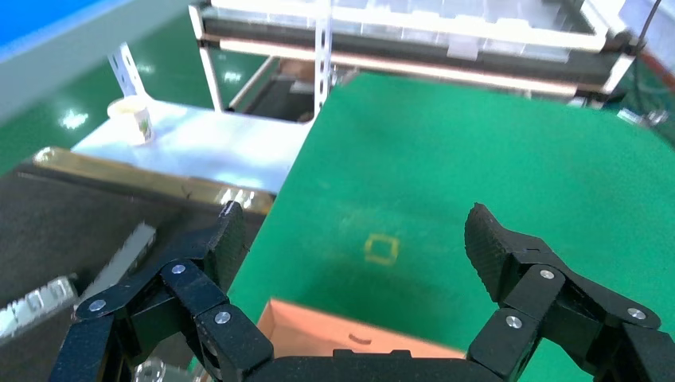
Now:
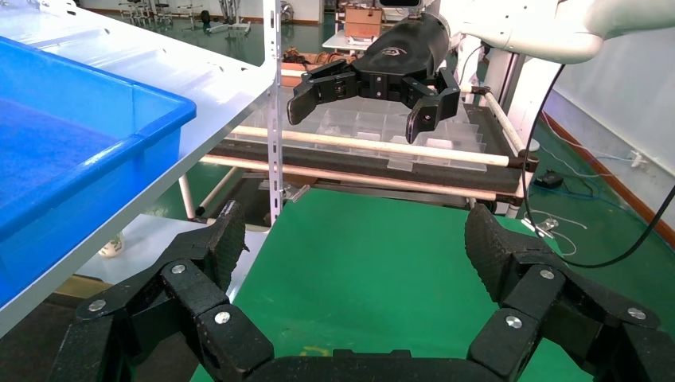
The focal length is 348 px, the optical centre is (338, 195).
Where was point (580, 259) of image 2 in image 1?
hidden
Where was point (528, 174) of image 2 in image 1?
[626, 60]
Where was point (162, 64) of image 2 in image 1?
out of view
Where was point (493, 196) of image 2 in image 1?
[573, 92]
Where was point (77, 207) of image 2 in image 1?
out of view
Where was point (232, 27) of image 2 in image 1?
out of view
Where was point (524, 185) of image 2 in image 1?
[620, 73]
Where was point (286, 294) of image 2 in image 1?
[343, 180]
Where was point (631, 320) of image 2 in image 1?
on the gripper
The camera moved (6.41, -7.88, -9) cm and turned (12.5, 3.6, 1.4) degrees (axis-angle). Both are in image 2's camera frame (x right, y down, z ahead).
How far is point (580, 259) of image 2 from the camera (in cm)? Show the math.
Match in image 1: hidden, so can't triangulate
Estimated depth ≈ 184.4 cm
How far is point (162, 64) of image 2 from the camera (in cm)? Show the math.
Match in image 1: out of view, so can't triangulate
Estimated depth ≈ 59.4 cm
